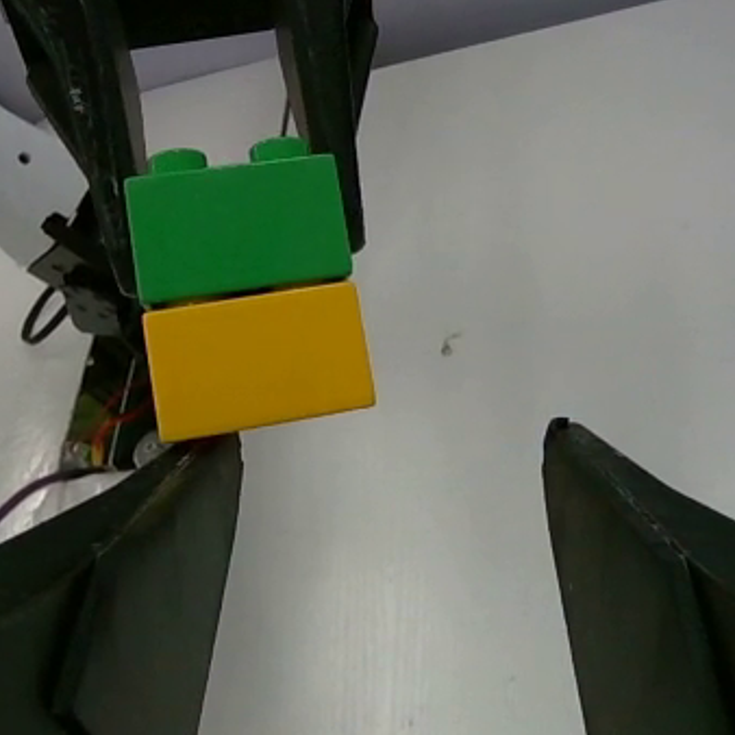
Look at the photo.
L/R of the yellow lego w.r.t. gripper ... left
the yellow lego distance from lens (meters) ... 0.123
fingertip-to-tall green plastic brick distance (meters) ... 0.046
